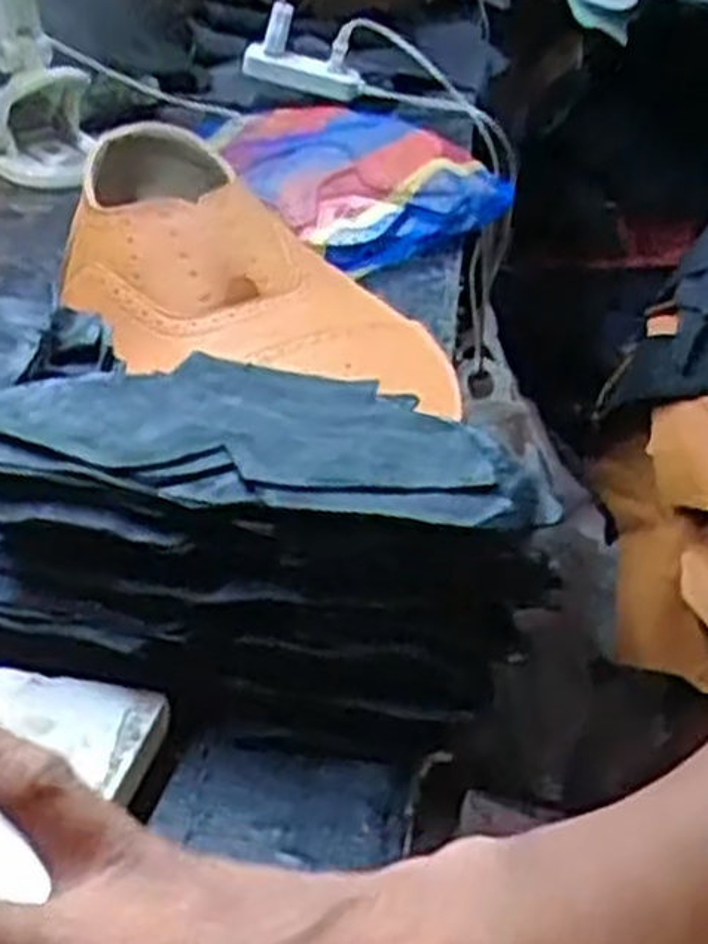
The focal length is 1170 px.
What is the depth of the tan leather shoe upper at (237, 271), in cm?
69.8
